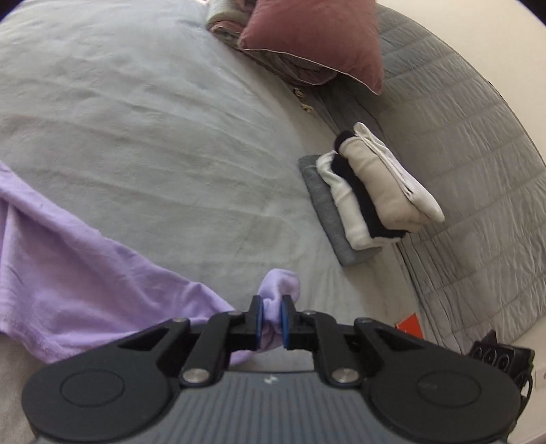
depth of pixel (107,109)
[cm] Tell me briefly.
The z-distance from the camera to pixel (107,109) is 18.4 cm.
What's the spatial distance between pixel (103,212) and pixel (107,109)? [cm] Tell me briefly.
The distance separating pixel (103,212) and pixel (107,109) is roughly 11.9 cm.
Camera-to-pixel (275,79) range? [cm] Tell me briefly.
Pixel (275,79) is at a depth of 68.5 cm.
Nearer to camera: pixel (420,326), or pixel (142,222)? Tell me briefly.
The nearer to the camera, of pixel (420,326) and pixel (142,222), is pixel (142,222).
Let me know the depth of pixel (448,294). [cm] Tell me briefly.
The camera sees pixel (448,294) at a depth of 56.3 cm.
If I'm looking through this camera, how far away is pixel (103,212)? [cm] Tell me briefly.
Along the camera's viewing axis, pixel (103,212) is 14.9 cm out.
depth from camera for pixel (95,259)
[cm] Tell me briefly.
Along the camera's viewing axis, pixel (95,259) is 11.8 cm out.
